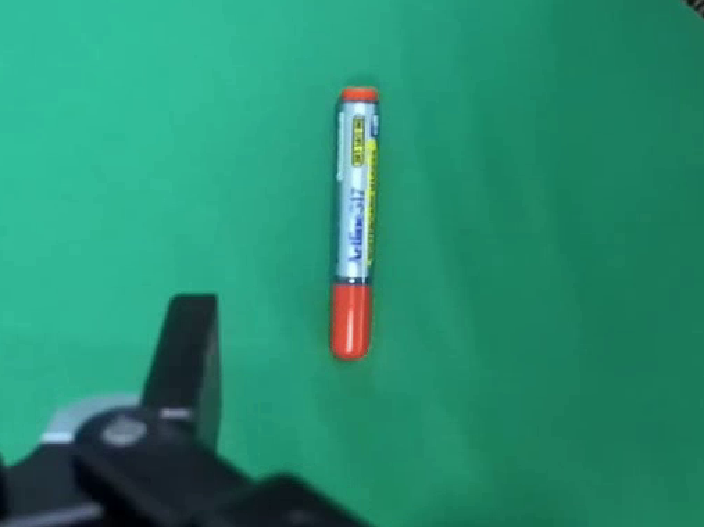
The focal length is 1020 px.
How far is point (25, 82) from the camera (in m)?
0.47
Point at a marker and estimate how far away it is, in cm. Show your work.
Pixel: (354, 167)
Opposite edges: (351, 358), (359, 88)
Apparent size = √((359 − 351)² + (358 − 88)²) = 270 px
Physical size ≈ 12.8 cm
Depth = focal length × physical size / apparent size = 1020 × 12.8 / 270 = 48.4 cm
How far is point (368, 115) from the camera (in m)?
0.47
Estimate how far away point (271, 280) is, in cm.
49.0
